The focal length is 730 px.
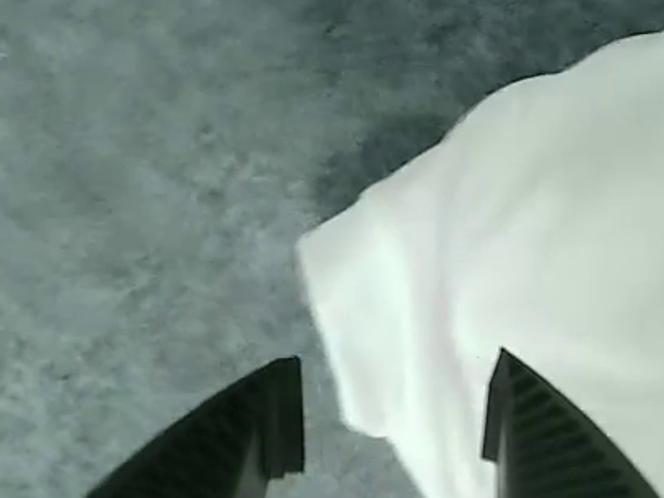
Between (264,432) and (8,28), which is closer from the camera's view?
(264,432)

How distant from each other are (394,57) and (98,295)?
102 mm

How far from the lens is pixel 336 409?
0.206 m

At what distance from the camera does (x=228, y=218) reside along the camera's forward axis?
195mm

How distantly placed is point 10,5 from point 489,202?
0.421 feet

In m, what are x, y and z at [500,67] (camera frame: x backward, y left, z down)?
(-0.179, -0.041, -0.044)

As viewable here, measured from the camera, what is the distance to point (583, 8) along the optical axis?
17.4 centimetres

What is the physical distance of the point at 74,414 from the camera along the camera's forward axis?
8.43 inches

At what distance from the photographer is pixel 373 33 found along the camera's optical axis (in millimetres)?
180

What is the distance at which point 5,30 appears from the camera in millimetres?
187

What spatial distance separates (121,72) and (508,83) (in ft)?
0.319

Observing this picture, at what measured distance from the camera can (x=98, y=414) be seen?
21.3 cm

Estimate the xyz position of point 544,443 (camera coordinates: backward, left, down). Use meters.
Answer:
(-0.102, -0.030, 0.027)

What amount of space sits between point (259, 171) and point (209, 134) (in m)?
0.016

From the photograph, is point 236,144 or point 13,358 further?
point 13,358

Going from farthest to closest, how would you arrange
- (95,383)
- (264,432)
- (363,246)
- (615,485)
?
1. (95,383)
2. (363,246)
3. (264,432)
4. (615,485)

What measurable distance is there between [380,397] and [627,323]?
65 mm

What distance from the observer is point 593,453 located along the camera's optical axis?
0.099 m

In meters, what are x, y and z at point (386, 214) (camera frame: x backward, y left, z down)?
(-0.173, -0.013, -0.008)

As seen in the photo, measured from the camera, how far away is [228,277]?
0.654 feet

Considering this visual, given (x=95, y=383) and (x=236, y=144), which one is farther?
(x=95, y=383)

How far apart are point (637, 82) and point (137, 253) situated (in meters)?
0.134

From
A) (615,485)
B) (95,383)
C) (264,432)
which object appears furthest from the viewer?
(95,383)
